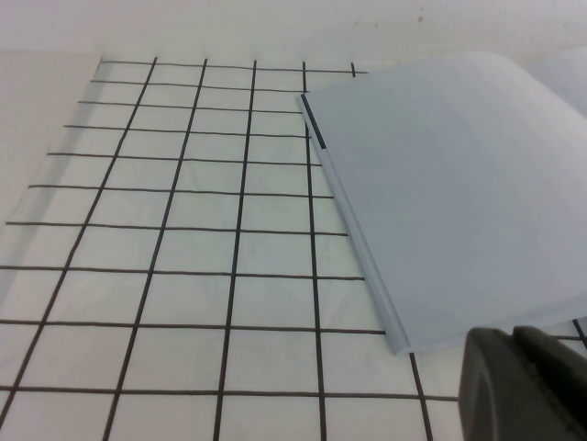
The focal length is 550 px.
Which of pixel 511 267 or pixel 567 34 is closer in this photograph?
pixel 511 267

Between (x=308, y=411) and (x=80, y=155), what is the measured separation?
0.293 meters

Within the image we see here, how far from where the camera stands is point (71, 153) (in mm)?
458

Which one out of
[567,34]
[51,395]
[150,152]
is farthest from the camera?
[567,34]

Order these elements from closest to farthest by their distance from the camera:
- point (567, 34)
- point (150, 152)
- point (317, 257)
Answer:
1. point (317, 257)
2. point (150, 152)
3. point (567, 34)

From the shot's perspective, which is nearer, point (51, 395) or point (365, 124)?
point (51, 395)

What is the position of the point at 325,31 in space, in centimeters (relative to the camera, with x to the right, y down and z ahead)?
(3.7, -20.8, 59.0)

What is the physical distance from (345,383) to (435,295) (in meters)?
0.086

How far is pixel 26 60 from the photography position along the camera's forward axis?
0.583 metres

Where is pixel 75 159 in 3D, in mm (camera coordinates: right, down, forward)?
(-174, -56, 453)

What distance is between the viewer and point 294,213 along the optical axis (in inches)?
16.23

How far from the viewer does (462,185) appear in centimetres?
41.7

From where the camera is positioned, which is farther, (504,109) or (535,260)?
(504,109)

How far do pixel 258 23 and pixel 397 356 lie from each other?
403 millimetres

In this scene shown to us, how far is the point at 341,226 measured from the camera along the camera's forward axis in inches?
15.85

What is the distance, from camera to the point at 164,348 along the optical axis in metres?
0.315

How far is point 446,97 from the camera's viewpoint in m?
0.505

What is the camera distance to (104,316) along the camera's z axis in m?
0.331

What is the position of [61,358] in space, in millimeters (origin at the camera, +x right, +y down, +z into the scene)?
(-126, 72, 307)

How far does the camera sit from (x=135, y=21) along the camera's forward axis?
22.88 inches

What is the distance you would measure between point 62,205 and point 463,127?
0.325 metres

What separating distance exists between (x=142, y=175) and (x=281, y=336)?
0.192m

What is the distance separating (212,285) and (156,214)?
8.4cm
